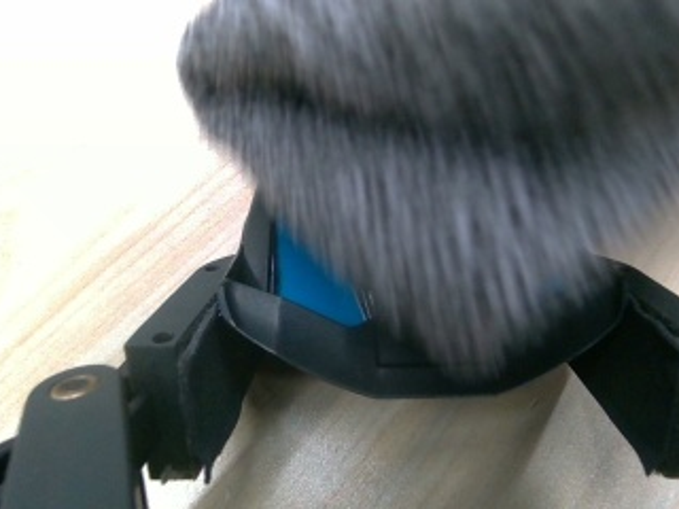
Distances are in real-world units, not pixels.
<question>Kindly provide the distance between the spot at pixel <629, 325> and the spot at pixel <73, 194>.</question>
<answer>13.7 cm</answer>
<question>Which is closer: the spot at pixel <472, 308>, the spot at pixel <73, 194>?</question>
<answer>the spot at pixel <472, 308></answer>
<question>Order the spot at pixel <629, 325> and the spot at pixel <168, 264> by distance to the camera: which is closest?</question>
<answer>the spot at pixel <629, 325></answer>
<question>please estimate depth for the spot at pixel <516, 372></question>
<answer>6.8 cm</answer>
